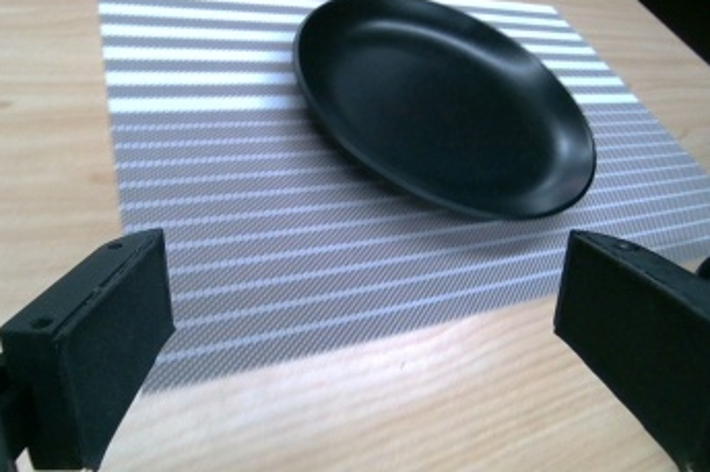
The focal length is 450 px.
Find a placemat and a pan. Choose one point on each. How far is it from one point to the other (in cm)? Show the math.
Placemat: pixel (318, 262), depth ~ 22.4 cm
Pan: pixel (434, 97), depth ~ 31.7 cm
Difference across the image ~ 13.6 cm
Depth difference = 31.7 - 22.4 = 9.3 cm
Straight-line distance = sqrt(difference across the image**2 + depth difference**2) = sqrt(13.6**2 + 9.3**2) = 16.5 cm
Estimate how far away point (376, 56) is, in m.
0.321
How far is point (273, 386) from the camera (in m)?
0.185
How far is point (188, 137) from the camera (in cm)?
24.6
